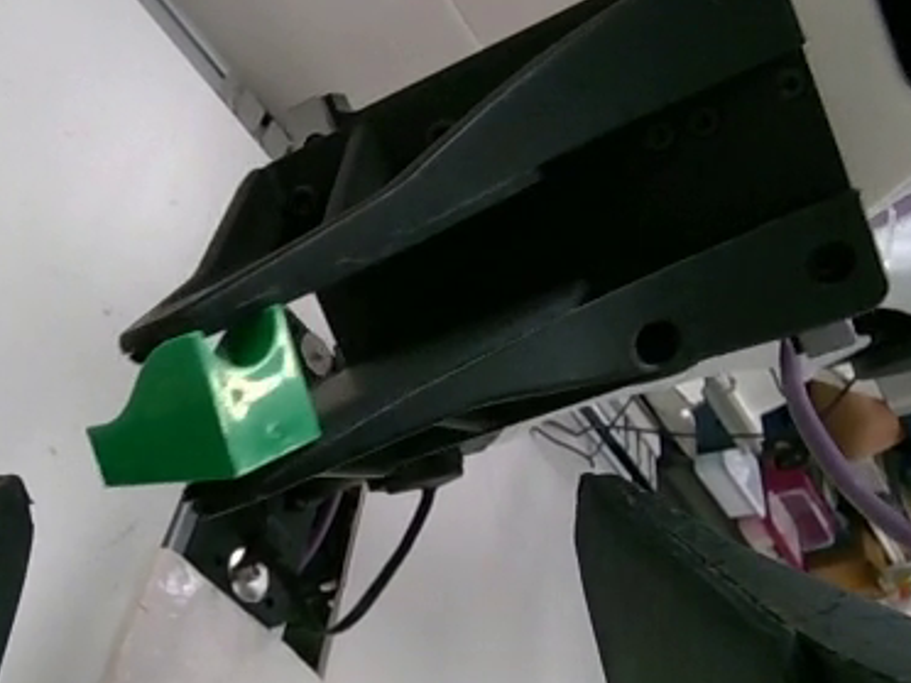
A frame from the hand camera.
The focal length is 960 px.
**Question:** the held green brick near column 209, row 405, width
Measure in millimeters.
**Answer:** about 19 mm

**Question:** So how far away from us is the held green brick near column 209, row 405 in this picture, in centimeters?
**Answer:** about 12.1 cm

